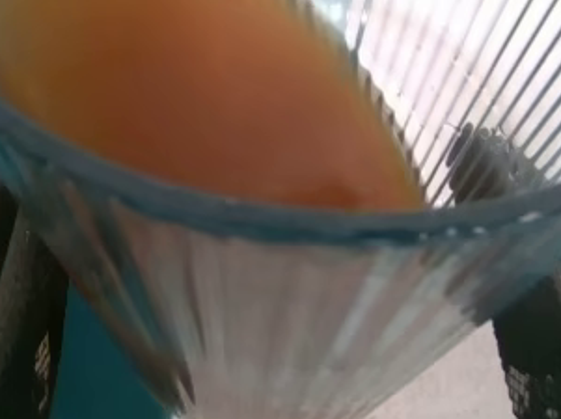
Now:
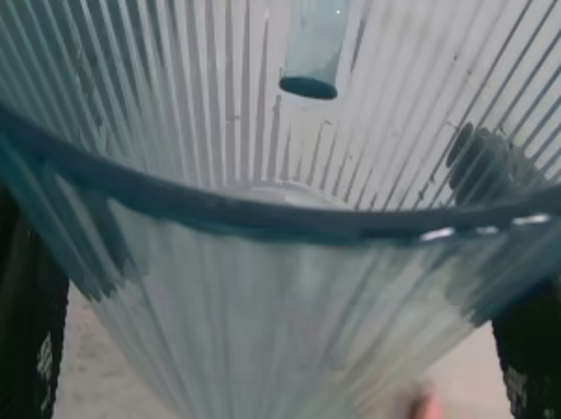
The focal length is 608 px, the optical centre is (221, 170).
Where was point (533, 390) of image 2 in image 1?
on the gripper
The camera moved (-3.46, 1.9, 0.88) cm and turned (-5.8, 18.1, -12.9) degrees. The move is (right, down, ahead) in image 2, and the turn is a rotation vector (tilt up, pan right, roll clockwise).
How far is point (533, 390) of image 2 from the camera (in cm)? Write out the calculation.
Match in image 1: it moves with the camera, so can't triangulate
Estimated depth: about 8.9 cm
